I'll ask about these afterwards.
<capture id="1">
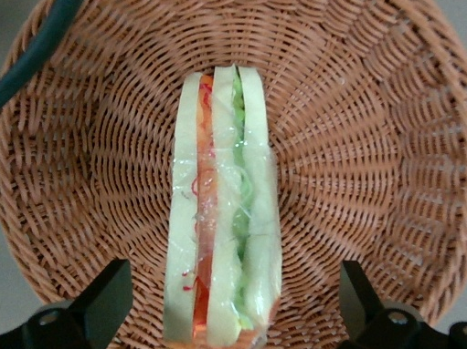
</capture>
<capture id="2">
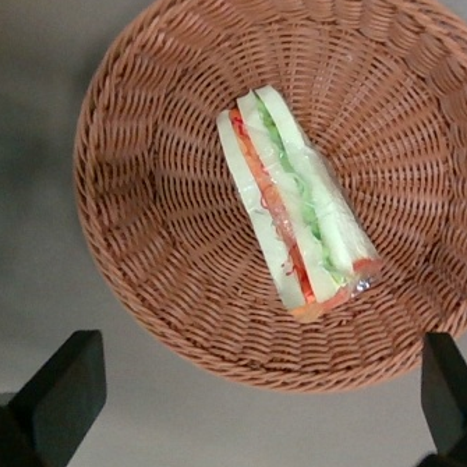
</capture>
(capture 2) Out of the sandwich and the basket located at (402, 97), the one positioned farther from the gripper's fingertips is the basket.
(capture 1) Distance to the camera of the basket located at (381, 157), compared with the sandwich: farther.
